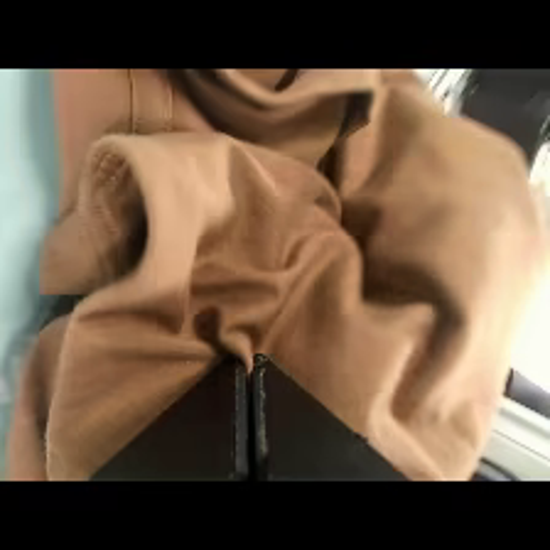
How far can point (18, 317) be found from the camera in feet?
0.642

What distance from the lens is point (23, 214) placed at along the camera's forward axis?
18.1 cm

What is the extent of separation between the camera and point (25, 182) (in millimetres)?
178

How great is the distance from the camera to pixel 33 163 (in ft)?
0.580

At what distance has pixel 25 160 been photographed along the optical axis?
0.573 feet

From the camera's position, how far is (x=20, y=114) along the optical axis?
16.7 centimetres

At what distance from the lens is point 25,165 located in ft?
0.575

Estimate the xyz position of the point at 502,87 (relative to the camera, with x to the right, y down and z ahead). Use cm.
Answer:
(20.3, -16.4, 48.8)

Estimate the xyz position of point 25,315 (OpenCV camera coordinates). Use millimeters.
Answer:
(-77, 10, 197)

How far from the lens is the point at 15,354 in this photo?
20.0 cm

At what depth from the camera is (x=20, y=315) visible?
196 mm
